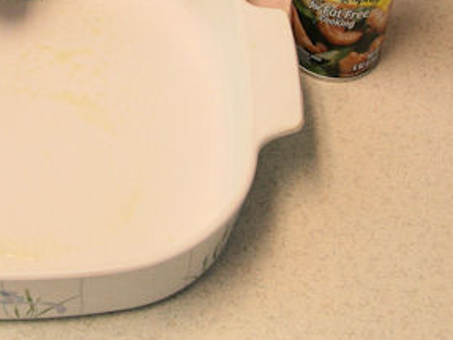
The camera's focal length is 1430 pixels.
- the baking dish handle @ (x=273, y=73) camera distance: 75.1 centimeters
- the white baking dish @ (x=14, y=124) distance from viewpoint: 80.1 centimeters
